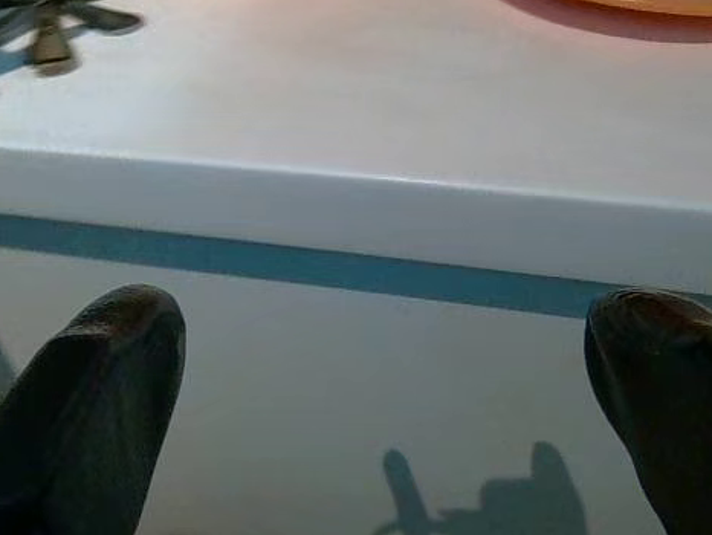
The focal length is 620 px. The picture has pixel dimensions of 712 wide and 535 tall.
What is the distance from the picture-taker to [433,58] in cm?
24.8

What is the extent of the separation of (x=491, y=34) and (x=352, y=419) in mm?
195

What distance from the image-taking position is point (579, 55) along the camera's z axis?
243mm

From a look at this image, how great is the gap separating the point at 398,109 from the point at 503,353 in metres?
0.107

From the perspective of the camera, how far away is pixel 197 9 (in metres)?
0.296

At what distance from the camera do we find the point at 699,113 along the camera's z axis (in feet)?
0.691

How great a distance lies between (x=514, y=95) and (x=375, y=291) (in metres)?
0.089

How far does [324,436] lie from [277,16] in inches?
8.57

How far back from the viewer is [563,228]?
0.188m

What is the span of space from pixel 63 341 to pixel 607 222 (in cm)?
15.6

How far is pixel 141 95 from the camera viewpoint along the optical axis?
0.790 ft

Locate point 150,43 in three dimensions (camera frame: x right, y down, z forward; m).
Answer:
(-0.091, -0.100, 0.272)

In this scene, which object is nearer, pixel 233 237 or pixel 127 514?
pixel 127 514

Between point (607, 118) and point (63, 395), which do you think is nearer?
point (63, 395)

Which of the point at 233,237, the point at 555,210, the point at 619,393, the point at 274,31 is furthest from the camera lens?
the point at 274,31

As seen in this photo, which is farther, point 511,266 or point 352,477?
point 352,477

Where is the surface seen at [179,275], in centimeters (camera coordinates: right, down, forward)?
(-7.5, 0.4, 26.2)

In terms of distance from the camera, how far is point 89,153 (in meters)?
0.214

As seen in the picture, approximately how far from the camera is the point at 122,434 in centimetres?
7.5

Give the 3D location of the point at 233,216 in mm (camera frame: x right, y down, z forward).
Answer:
(-43, -18, 215)

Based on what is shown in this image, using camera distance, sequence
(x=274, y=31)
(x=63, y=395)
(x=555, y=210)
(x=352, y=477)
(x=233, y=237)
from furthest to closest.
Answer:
1. (x=352, y=477)
2. (x=274, y=31)
3. (x=233, y=237)
4. (x=555, y=210)
5. (x=63, y=395)

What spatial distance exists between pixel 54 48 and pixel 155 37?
4.3 cm

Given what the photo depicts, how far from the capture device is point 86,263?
27.1cm
